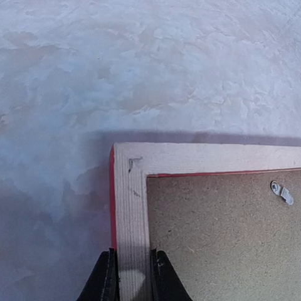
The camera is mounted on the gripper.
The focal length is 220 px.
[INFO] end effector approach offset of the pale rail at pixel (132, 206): 0.011 m
